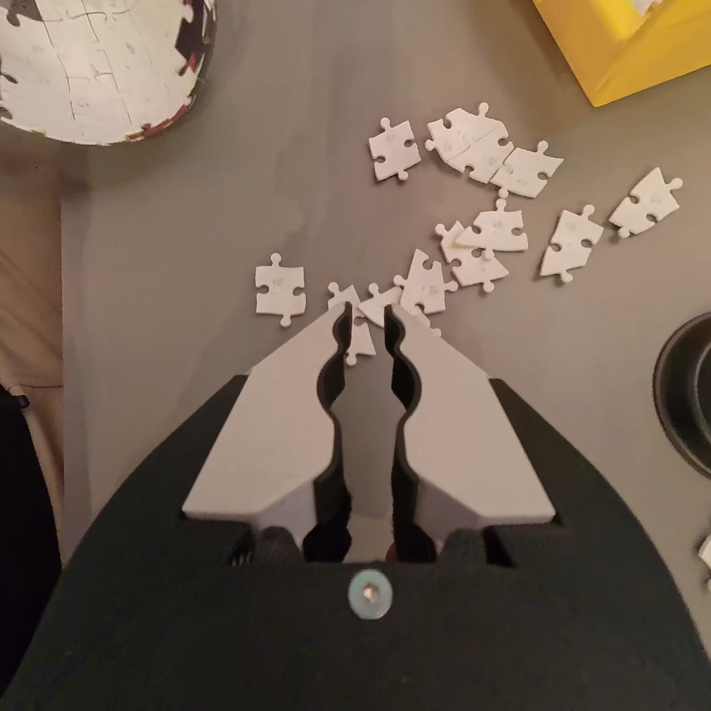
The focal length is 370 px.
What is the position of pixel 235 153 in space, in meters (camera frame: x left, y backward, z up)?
(0.072, -0.220, 0.123)

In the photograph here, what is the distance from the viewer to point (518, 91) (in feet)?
0.684

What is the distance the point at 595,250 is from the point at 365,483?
17.5cm

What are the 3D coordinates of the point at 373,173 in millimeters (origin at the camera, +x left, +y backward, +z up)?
(-11, -210, 107)

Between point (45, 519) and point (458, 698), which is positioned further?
point (45, 519)

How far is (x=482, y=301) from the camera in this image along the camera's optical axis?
0.194 meters

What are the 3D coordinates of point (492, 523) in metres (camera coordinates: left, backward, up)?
(-0.024, -0.063, -0.029)

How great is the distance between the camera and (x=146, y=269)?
214 mm

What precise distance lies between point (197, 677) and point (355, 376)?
154mm

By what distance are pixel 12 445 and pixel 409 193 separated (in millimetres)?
261

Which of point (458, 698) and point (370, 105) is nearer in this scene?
point (458, 698)

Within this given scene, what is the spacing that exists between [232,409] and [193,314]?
0.142 m

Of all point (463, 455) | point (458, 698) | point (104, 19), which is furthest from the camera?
point (104, 19)

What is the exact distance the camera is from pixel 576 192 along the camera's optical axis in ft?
0.647

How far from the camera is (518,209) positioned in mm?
199

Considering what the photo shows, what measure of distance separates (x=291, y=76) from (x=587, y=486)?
0.874 feet

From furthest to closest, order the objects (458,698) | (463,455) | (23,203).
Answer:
(23,203) → (463,455) → (458,698)

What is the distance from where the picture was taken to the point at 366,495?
18.6 cm

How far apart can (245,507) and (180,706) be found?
26 millimetres

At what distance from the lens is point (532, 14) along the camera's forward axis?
21.5 centimetres

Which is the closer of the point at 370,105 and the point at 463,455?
the point at 463,455

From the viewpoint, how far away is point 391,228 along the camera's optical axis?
205 mm

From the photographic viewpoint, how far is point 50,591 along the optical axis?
7.94 inches
